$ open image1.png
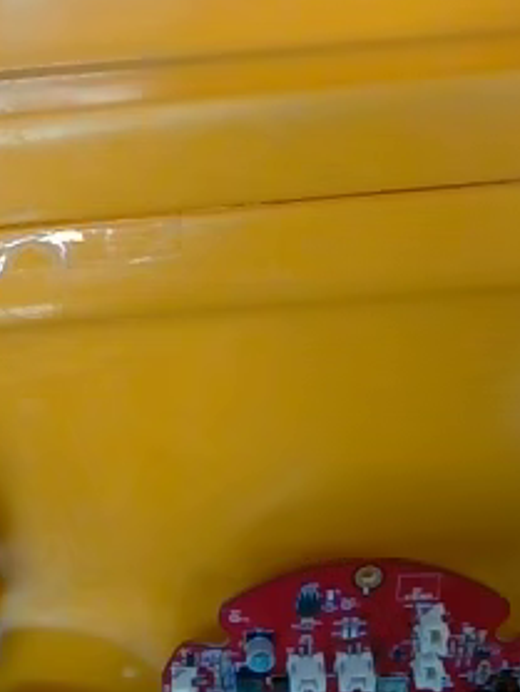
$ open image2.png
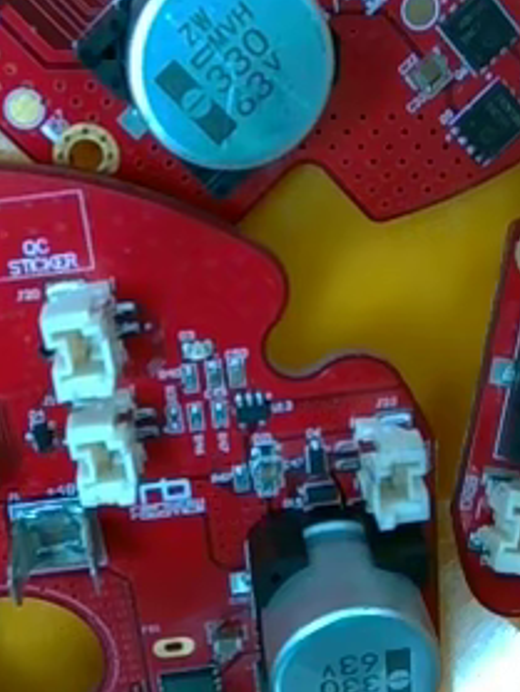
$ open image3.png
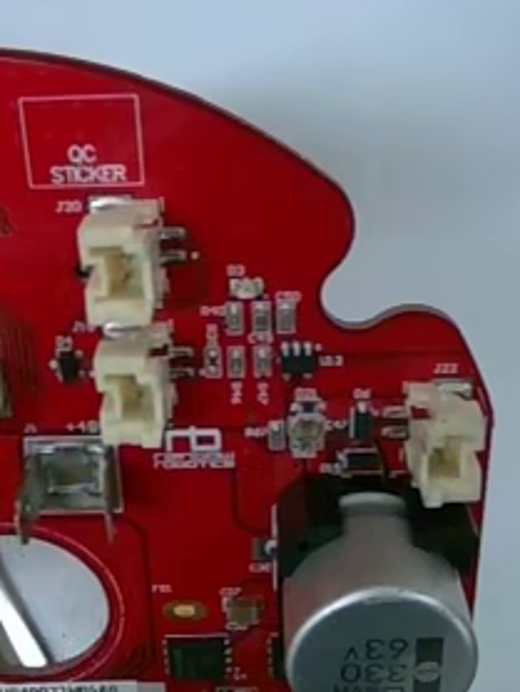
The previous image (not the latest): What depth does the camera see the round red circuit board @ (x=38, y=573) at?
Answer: Roughly 101 mm
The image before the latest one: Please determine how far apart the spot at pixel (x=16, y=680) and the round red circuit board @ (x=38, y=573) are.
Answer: Roughly 19 mm
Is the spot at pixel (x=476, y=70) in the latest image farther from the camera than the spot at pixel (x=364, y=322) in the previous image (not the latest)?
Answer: Yes
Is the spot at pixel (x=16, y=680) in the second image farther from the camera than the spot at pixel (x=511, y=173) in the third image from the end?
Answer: No
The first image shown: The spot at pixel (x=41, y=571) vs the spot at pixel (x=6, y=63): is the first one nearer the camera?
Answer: No
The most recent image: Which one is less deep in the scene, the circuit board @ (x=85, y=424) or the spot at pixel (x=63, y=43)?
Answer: The circuit board @ (x=85, y=424)
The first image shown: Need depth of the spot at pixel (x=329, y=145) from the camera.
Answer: Roughly 140 mm
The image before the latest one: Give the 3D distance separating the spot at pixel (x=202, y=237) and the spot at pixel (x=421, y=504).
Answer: Roughly 33 mm
